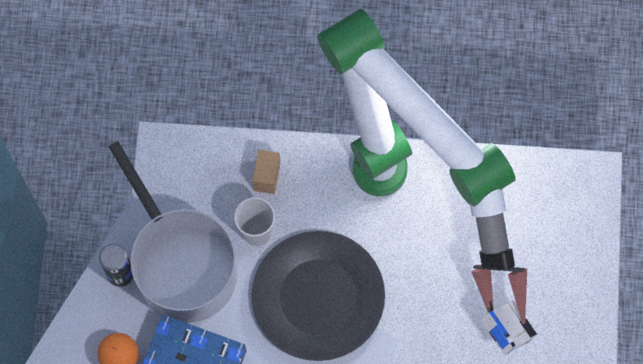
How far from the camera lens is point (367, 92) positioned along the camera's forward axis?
3.400 meters

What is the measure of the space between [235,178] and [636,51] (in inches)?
55.49

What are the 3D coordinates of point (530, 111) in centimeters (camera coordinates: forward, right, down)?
(467.7, 52.1, -17.7)

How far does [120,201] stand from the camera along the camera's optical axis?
4.620 metres

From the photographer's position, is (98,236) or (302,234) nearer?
(302,234)

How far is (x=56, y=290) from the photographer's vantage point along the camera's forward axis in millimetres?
4555

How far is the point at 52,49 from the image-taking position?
15.556 ft

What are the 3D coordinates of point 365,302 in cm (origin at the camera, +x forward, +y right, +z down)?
(365.4, 8.5, 23.4)

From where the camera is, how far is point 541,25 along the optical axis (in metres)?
4.744

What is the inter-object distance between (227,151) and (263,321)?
36.2 centimetres

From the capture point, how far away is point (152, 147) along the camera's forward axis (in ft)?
12.353

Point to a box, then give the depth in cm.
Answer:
[508,327], 343.3 cm

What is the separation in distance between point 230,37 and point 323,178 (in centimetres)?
109.1

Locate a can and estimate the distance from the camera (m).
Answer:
(116, 265), 3.553 m

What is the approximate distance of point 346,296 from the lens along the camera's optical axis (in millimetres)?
3663

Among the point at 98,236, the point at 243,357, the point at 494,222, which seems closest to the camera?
the point at 494,222

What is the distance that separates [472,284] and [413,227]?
16.2cm

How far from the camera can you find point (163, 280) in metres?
3.677

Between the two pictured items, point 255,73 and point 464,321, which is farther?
point 255,73
